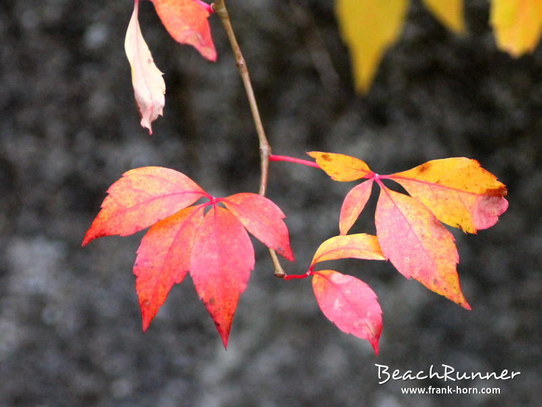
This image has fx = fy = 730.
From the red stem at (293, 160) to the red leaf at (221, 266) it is 0.065 m.
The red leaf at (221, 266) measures 0.026 m across.
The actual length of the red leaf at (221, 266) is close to 0.057 m.
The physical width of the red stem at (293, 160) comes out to 0.002 m.
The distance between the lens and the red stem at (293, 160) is 0.334 m.
